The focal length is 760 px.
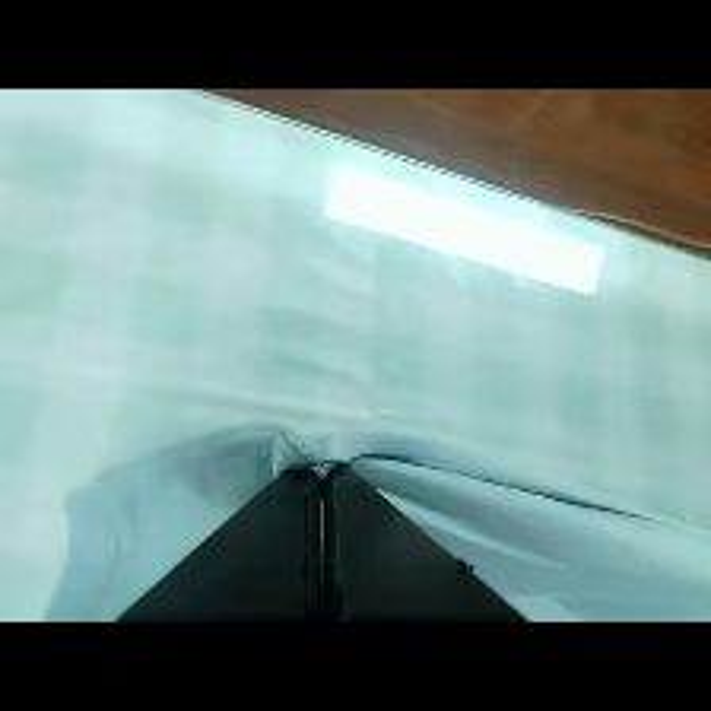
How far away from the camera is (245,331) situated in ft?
1.483

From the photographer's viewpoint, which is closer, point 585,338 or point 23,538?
point 23,538

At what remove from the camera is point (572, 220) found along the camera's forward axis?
0.601 m

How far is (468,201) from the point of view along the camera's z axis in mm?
561

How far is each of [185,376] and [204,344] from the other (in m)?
0.023

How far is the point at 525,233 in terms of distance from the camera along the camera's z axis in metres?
0.576

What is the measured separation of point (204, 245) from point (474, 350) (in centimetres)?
19.6

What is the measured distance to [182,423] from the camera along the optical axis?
42.0 centimetres

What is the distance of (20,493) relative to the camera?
375 millimetres

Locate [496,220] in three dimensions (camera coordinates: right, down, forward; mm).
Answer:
(123, -110, 568)

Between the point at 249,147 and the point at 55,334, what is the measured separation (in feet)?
0.582

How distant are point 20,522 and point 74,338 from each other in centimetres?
9.9

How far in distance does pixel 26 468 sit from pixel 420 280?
0.277 metres

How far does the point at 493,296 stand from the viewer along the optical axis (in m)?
0.545

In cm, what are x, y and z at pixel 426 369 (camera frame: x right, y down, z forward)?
(6.3, 0.1, 50.2)

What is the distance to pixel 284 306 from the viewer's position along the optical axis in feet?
1.536

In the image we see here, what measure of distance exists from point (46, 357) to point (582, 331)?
0.379 meters

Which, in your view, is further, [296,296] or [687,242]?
[687,242]

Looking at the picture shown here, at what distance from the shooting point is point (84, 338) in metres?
0.410

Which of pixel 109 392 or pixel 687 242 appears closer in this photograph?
pixel 109 392

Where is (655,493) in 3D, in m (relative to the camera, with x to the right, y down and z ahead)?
(0.237, 0.092, 0.556)
